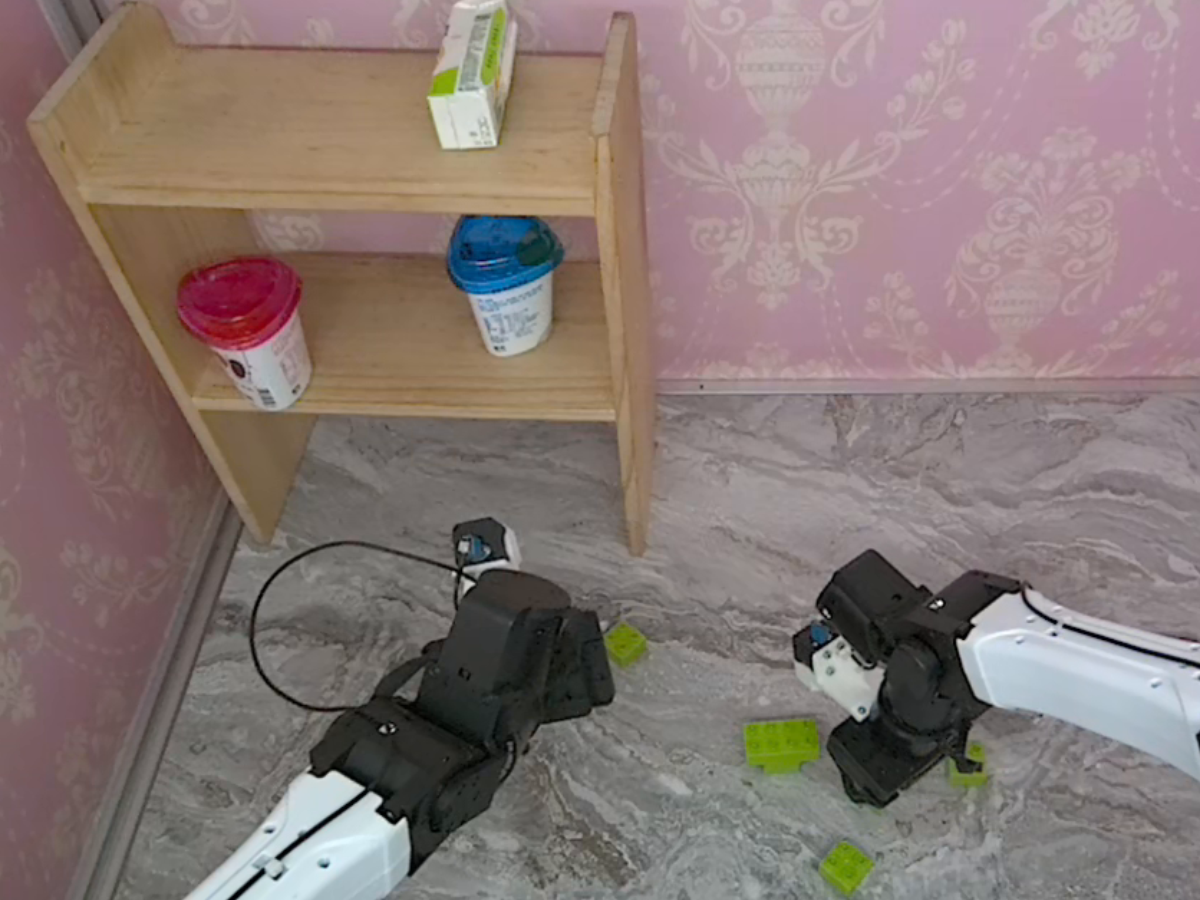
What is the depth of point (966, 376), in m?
1.263
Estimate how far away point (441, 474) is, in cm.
115.0
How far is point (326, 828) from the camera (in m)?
0.519
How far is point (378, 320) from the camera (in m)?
0.999
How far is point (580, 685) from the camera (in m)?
0.733
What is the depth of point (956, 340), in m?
1.215
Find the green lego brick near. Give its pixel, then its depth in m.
(847, 867), 0.868 m
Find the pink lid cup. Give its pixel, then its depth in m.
(272, 368), 0.870 m
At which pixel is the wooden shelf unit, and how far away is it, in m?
(287, 276), 0.875 m
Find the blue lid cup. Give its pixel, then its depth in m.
(507, 282), 0.881 m
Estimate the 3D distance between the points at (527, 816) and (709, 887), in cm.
16.8
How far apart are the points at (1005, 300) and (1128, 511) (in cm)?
26.4
